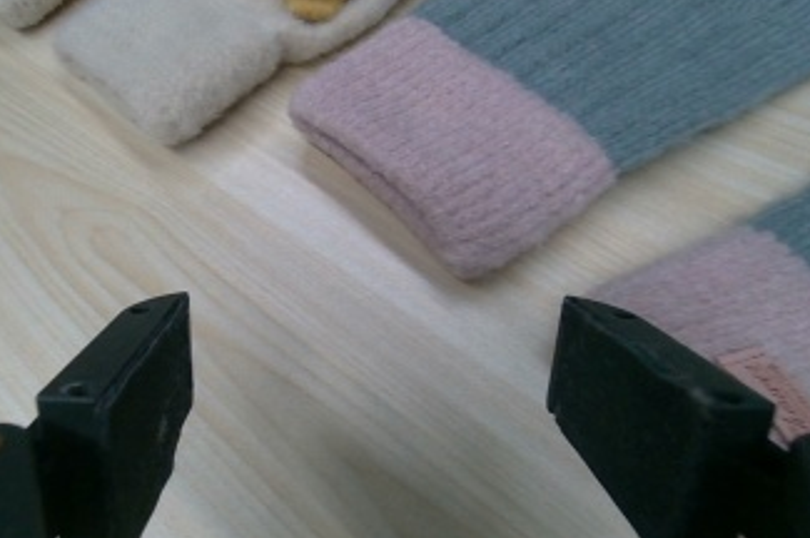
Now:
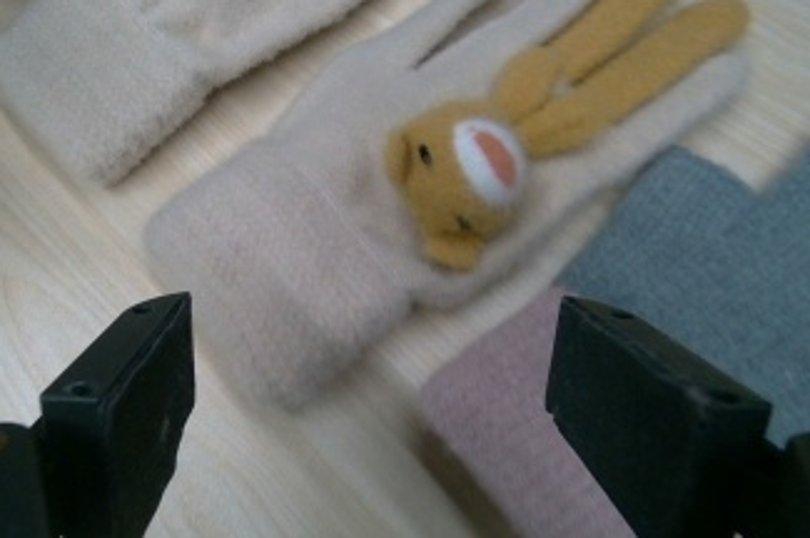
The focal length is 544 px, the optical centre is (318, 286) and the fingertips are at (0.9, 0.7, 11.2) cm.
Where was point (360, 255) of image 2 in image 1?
[235, 18]
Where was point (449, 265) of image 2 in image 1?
[312, 18]
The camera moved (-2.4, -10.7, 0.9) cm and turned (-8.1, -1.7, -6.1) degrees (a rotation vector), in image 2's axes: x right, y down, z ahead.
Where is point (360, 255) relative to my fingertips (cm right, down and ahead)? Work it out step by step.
Same point in image 1: (235, 18)
Lens distortion: small
With the camera's turn undone = (235, 18) rotated by (8.1, 1.7, 6.1) degrees = (281, -92)
Parallax in y = -92 - 255 = -347 px
Pixels from centre = -92 - 286 = -378 px
Depth = (focal length * move down - pixels from centre * move ahead) / parallax = (544 * (-10.7) - (-378) * 0.9) / (-347) = (-5820.8 - (-340.2)) / (-347) = -5480.6 / (-347) = 15.8 cm
Right of the camera = (x - centre x) * depth / focal length = (360 - 318) * 15.8 / 544 = 1.2 cm
Down from the camera = (y - centre y) * depth / focal length = (255 - 286) * 15.8 / 544 = -0.9 cm
From the fingertips = (right, down, depth) - fingertips = (1.2, -0.9, 15.8) - (0.9, 0.7, 11.2) = (0.3, -1.6, 4.6) cm
Between the fingers? no
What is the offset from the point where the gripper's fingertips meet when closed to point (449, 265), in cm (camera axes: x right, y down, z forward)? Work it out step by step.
Same point in image 1: (312, 18)
Lens distortion: small
With the camera's turn undone = (312, 18) rotated by (8.1, 1.7, 6.1) degrees = (364, -84)
Parallax in y = -84 - 265 = -349 px
Pixels from centre = -84 - 286 = -370 px
Depth = (focal length * move down - pixels from centre * move ahead) / parallax = (544 * (-10.7) - (-370) * 0.9) / (-349) = (-5820.8 - (-333)) / (-349) = -5487.8 / (-349) = 15.7 cm
Right of the camera = (x - centre x) * depth / focal length = (449 - 318) * 15.7 / 544 = 3.8 cm
Down from the camera = (y - centre y) * depth / focal length = (265 - 286) * 15.7 / 544 = -0.6 cm
From the fingertips = (right, down, depth) - fingertips = (3.8, -0.6, 15.7) - (0.9, 0.7, 11.2) = (2.9, -1.3, 4.5) cm
Between the fingers? no
